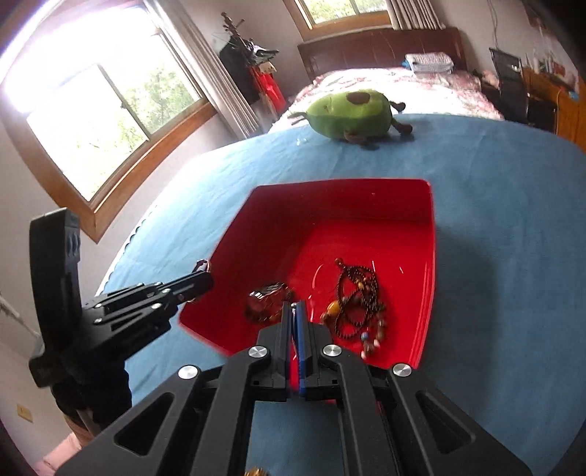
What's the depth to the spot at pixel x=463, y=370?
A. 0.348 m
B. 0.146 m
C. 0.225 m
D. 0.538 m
B. 0.146 m

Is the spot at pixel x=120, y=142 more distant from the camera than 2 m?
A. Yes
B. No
B. No

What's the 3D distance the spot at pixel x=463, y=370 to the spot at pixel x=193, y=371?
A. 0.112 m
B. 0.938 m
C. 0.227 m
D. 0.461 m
C. 0.227 m

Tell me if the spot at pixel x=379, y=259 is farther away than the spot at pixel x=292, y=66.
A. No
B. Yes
A. No

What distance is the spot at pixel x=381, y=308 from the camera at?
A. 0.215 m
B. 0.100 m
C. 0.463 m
A. 0.215 m

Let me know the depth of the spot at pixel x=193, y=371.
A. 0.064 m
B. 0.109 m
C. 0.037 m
A. 0.064 m

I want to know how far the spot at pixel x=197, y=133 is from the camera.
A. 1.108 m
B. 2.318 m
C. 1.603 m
C. 1.603 m

